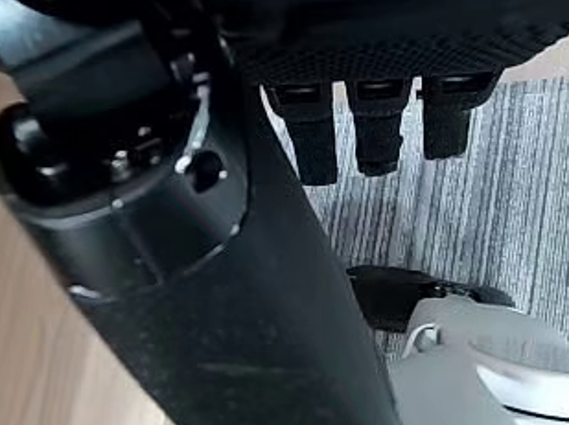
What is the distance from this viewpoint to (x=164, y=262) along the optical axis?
2.51 inches

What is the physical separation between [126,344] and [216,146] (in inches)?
1.14

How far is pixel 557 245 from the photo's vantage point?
0.558 meters

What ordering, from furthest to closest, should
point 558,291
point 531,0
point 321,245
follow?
point 558,291, point 321,245, point 531,0

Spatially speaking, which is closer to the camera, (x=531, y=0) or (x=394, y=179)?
(x=531, y=0)

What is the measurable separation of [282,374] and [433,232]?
0.539m

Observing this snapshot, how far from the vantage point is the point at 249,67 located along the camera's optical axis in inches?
2.75

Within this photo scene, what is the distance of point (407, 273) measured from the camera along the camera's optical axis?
1.904ft

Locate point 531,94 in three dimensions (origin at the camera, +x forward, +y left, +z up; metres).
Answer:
(0.584, -0.264, 0.126)

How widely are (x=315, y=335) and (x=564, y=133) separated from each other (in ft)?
1.905

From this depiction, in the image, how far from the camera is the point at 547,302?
553 mm

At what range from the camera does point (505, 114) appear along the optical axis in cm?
58.8

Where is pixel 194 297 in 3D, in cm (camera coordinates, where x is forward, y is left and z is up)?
(6.7, 1.1, -1.0)

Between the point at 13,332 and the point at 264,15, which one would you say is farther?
the point at 13,332

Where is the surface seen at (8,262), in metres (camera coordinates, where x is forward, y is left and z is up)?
(0.619, 0.296, -0.054)

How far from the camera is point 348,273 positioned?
60.0cm

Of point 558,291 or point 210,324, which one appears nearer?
point 210,324

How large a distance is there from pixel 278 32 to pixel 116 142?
2.2 cm

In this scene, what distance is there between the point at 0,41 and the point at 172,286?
0.031 meters

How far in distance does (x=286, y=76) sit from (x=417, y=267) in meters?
0.542

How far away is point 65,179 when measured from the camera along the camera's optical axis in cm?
6.3

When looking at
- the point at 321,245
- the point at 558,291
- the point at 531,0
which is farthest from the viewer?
the point at 558,291

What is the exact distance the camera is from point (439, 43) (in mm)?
64
